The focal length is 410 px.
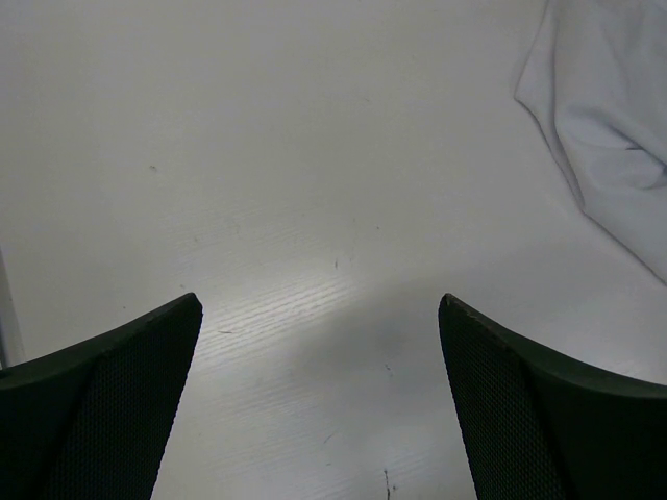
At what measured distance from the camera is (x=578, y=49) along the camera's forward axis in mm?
402

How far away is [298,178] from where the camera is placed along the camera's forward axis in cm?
38.3

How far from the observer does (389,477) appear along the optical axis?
344 mm

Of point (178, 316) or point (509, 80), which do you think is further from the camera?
point (509, 80)

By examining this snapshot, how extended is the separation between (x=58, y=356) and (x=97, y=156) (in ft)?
1.17

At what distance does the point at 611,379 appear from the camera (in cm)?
7.5

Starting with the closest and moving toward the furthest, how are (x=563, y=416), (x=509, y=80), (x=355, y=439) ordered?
(x=563, y=416), (x=355, y=439), (x=509, y=80)

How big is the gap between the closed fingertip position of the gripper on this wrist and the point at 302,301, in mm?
219

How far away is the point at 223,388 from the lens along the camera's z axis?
35.4cm

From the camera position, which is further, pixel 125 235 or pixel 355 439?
pixel 125 235

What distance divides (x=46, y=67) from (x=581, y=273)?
547mm

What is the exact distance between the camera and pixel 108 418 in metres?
0.09

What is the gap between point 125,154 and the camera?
0.39 metres

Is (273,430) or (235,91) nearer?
(273,430)

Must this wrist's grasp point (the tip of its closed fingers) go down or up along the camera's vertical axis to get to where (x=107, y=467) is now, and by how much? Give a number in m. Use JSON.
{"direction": "down", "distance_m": 0.030}

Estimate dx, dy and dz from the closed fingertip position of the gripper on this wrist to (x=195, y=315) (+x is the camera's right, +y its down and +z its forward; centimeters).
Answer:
(-4.2, 0.5, -0.6)

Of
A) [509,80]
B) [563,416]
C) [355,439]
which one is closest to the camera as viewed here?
[563,416]

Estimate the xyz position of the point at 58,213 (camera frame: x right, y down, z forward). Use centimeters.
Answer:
(-25.5, -3.8, 37.6)

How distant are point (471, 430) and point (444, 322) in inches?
1.46

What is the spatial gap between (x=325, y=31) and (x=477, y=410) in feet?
1.31

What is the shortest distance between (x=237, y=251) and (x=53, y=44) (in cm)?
28.2

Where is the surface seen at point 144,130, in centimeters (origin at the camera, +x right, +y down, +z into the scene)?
(-18.1, -11.8, 38.9)

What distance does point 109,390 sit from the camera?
8.9 centimetres

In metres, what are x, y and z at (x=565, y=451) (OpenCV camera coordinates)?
(0.038, 0.033, 0.067)

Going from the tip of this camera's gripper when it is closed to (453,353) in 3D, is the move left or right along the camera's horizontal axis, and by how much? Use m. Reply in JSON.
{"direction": "right", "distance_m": 0.044}

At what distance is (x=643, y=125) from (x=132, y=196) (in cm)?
49.1

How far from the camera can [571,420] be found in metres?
0.06
